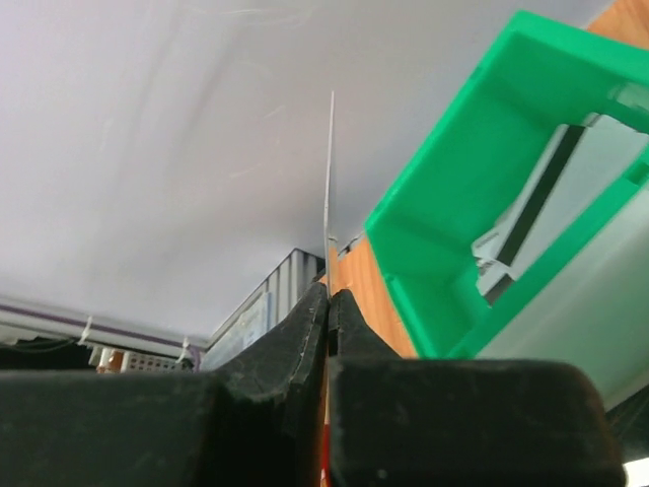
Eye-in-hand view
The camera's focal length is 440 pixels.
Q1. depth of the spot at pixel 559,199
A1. approx. 9 inches

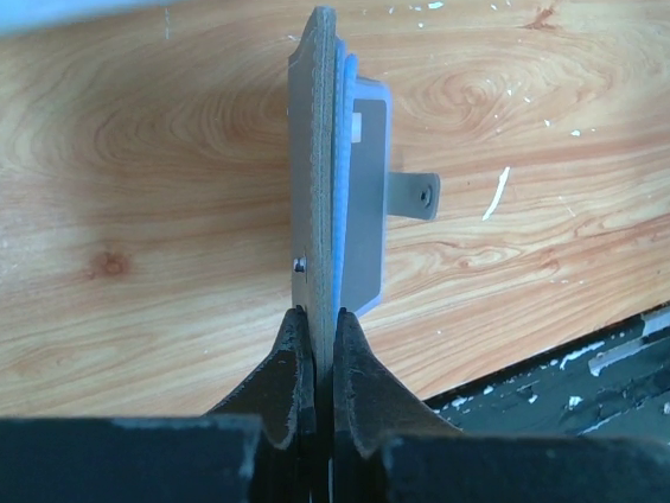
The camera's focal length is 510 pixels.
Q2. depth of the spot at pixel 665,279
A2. approx. 15 inches

